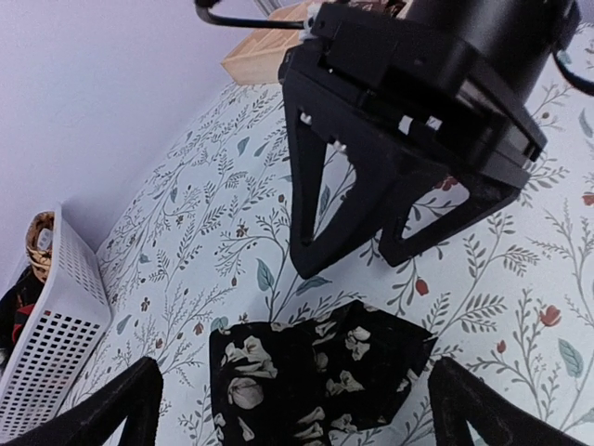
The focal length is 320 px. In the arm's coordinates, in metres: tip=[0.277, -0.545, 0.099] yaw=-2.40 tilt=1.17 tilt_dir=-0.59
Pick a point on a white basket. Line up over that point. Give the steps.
White basket: at (67, 324)
Where the gripper would land: (369, 396)
Error right in the image ~ -0.305 m
Error up in the image ~ 0.058 m
Image right, in the arm's axes = (cos(yaw), sin(yaw)) = (cos(-2.40), sin(-2.40)) = (-0.737, -0.675)
Image up, in the arm's axes = (-sin(yaw), cos(yaw)) = (0.675, -0.737)
Move = error right * image right + error up * image up = -0.305 * (-0.737, -0.675) + 0.058 * (0.675, -0.737) = (0.264, 0.163) m
Target = tip + move = (0.277, -0.545) + (0.264, 0.163) = (0.541, -0.382) m
Distance to move = sqrt(0.264**2 + 0.163**2) = 0.310 m
Lined up before moving (within 0.02 m)? 0.310 >= 0.02, so no
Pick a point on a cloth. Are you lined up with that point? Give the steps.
Cloth: at (341, 371)
Where the gripper would land: (369, 396)
Error right in the image ~ -0.014 m
Error up in the image ~ 0.017 m
Image right, in the arm's axes = (cos(yaw), sin(yaw)) = (cos(-2.40), sin(-2.40)) = (-0.737, -0.675)
Image up, in the arm's axes = (-sin(yaw), cos(yaw)) = (0.675, -0.737)
Move = error right * image right + error up * image up = -0.014 * (-0.737, -0.675) + 0.017 * (0.675, -0.737) = (0.022, -0.003) m
Target = tip + move = (0.277, -0.545) + (0.022, -0.003) = (0.299, -0.548) m
Distance to move = sqrt(0.022**2 + (-0.003)**2) = 0.022 m
Lined up (within 0.02 m)? 0.022 >= 0.02, so no
